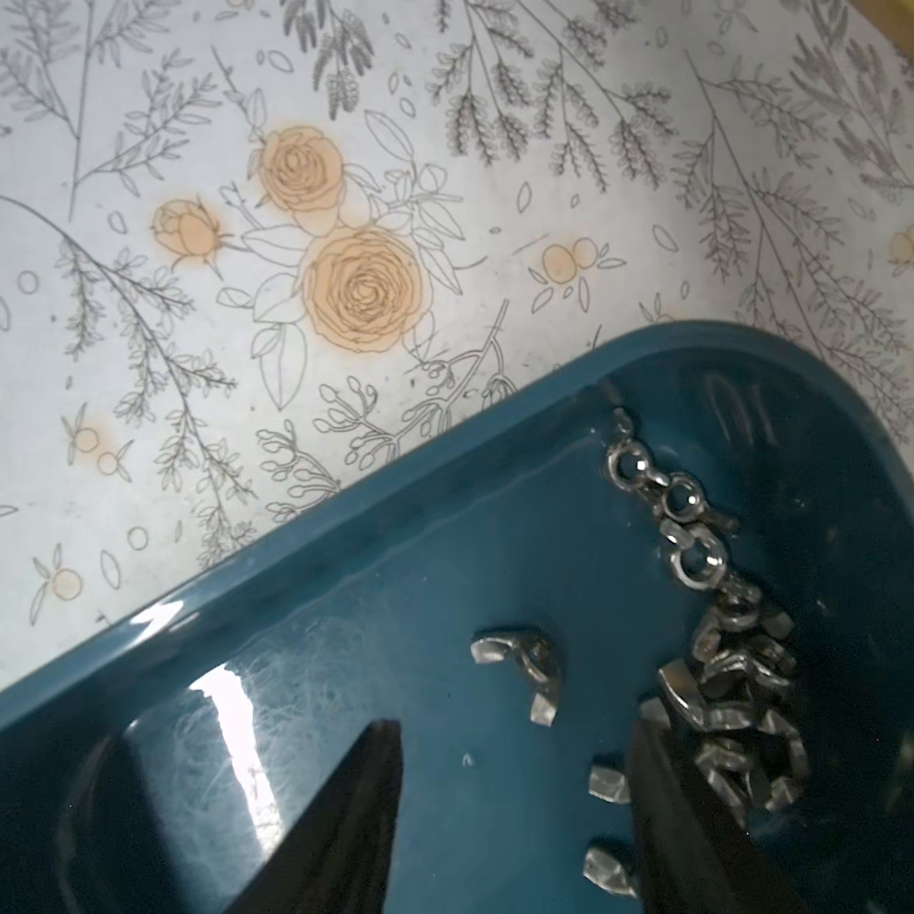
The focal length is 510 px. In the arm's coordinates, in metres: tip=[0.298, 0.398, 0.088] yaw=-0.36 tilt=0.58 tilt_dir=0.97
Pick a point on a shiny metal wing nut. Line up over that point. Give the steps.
Shiny metal wing nut: at (605, 870)
Going straight down, the gripper lands at: (484, 654)
Gap right in the image: about 0.038 m
Gap up in the image: about -0.062 m
Image right, in the arm's axes = (cos(yaw), sin(yaw)) = (cos(-0.36), sin(-0.36)) = (0.936, -0.352)
Image up, in the arm's axes = (-sin(yaw), cos(yaw)) = (0.352, 0.936)
Move = gap right * image right + gap up * image up = 0.038 * (0.936, -0.352) + (-0.062) * (0.352, 0.936) = (0.014, -0.071) m
Target = tip + move = (0.298, 0.398) + (0.014, -0.071) = (0.312, 0.327) m
Distance to move = sqrt(0.014^2 + (-0.071)^2) = 0.072 m
Lined up before moving (within 0.02 m)? 0.072 >= 0.02, so no
